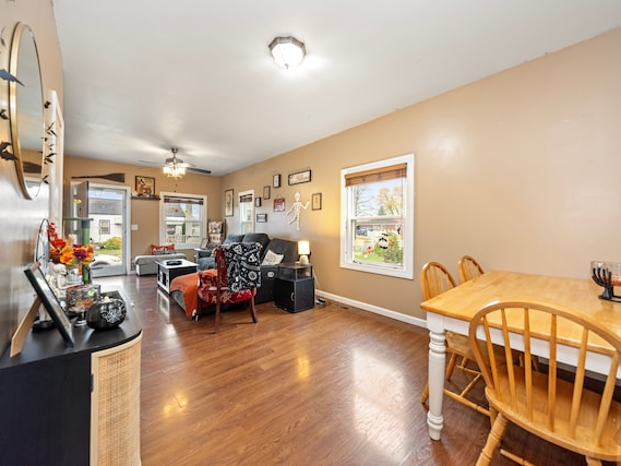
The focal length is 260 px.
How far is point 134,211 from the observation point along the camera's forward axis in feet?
20.8

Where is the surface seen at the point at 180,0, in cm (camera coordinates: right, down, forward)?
(-83, -150, 170)

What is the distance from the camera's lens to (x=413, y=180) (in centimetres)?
303

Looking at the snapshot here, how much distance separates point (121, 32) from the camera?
2018mm

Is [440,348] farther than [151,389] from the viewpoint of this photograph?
No

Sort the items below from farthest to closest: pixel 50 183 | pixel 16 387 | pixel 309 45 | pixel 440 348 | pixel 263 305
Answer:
pixel 263 305 → pixel 309 45 → pixel 50 183 → pixel 440 348 → pixel 16 387

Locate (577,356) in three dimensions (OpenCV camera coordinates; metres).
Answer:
(1.02, 0.47, 0.97)

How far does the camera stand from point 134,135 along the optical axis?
4.26 meters

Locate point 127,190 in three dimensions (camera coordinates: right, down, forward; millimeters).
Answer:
(-4271, -995, 6220)

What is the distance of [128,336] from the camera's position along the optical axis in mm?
1102

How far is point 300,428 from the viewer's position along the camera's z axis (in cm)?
154

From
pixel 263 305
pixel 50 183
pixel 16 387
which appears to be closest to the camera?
pixel 16 387

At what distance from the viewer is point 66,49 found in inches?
87.4

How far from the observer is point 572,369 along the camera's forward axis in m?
2.13

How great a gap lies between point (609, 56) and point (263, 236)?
15.5 ft

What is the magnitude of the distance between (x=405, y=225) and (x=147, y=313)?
351 centimetres

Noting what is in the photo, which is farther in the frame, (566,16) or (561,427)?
(566,16)

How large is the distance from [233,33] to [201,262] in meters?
4.13

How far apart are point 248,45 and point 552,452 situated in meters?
3.26

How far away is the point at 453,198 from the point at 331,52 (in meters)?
1.84

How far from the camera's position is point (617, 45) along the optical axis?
73.5 inches

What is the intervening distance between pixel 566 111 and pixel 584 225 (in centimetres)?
93
